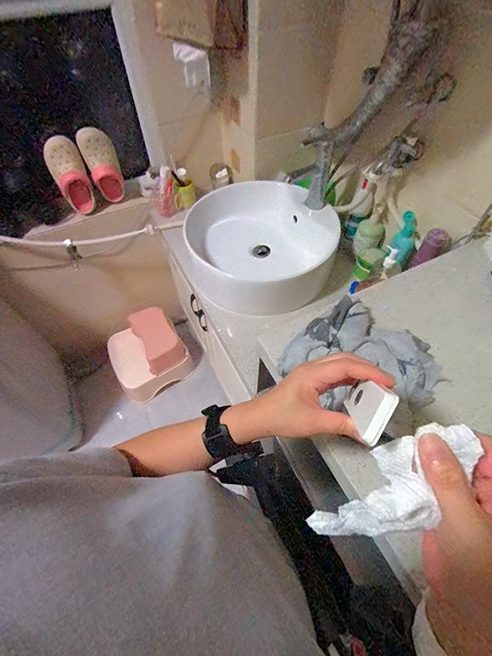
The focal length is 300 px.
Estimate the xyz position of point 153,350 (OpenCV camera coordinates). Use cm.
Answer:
(-43.2, 10.4, 141.6)

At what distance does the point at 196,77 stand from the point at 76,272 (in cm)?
85.3

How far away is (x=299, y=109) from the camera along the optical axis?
0.974m

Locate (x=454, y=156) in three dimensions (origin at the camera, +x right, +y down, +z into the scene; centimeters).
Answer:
(48.9, -40.1, 71.0)

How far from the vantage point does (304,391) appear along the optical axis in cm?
28.6

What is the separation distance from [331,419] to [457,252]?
0.609 metres

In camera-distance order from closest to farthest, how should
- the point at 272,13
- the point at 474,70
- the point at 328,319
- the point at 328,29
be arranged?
the point at 328,319 → the point at 474,70 → the point at 272,13 → the point at 328,29

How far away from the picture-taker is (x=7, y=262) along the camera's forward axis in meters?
1.115

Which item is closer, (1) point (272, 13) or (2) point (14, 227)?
(1) point (272, 13)

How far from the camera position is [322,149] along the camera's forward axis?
82.3cm

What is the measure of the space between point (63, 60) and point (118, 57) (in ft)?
0.636

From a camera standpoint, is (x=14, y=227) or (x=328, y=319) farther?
(x=14, y=227)

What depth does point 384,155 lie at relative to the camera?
2.470 feet

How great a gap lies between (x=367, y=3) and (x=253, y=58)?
1.033 feet

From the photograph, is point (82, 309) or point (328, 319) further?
point (82, 309)

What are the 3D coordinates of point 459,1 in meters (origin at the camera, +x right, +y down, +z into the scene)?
(0.386, -0.589, 0.548)

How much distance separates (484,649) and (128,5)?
1.410 m

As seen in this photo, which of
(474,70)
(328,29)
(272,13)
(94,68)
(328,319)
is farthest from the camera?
(94,68)

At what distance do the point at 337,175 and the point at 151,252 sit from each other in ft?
2.796

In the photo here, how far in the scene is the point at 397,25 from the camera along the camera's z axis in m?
0.630

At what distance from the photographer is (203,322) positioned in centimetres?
110.7

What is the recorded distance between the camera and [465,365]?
0.514 metres

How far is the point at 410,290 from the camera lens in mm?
591
